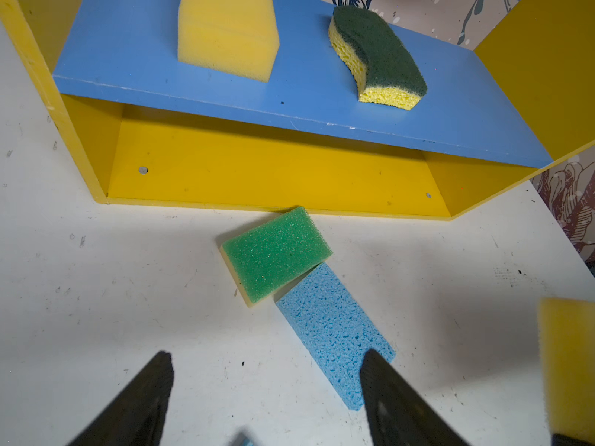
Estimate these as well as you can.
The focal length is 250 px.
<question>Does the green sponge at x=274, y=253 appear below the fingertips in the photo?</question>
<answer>No.</answer>
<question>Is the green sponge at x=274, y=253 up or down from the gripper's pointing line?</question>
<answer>It's down in the gripper's frame.</answer>
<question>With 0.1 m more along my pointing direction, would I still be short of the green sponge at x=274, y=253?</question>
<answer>yes</answer>
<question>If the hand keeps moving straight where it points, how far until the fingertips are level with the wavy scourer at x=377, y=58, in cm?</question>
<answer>About 19.9 cm, forward only.</answer>
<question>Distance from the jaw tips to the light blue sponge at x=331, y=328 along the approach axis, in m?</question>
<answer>Something like 0.126 m.</answer>
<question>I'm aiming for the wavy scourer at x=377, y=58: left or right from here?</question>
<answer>right</answer>
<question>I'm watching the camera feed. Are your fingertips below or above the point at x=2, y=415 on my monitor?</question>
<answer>In the 2D image, the fingertips are above the point at x=2, y=415.</answer>
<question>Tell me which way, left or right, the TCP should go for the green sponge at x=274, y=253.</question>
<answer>Right, that's it.</answer>
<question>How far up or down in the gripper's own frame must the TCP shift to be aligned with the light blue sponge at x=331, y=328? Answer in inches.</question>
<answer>It's 5.1 in down.</answer>
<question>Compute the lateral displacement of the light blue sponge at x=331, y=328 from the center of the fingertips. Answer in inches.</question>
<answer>2.8 in to the right, more or less.</answer>
